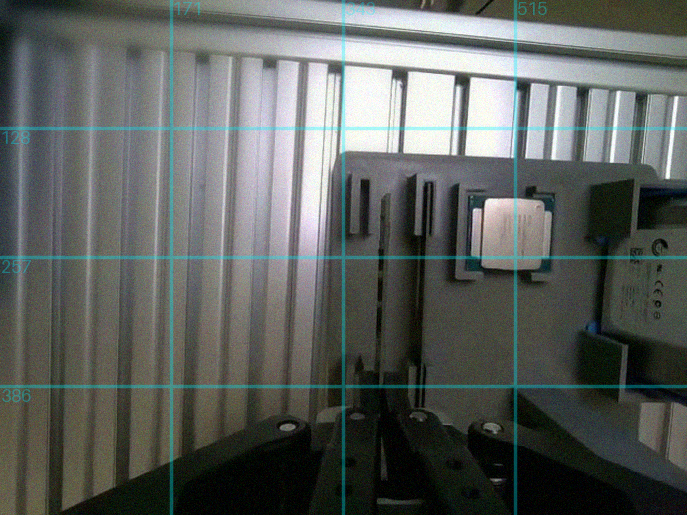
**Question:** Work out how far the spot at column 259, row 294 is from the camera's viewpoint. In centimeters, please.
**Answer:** Its depth is about 26.2 centimeters.

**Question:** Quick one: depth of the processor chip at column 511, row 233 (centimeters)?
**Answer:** I'd say 24.7 centimeters.

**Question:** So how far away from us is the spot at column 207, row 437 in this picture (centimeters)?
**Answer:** It's 26.3 centimeters away.

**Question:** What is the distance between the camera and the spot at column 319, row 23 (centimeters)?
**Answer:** 25.3 centimeters from the camera.

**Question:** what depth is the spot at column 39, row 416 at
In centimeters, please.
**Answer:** Close to 25.5 centimeters.

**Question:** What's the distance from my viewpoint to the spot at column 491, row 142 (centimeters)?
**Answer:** About 26.5 centimeters from the camera.

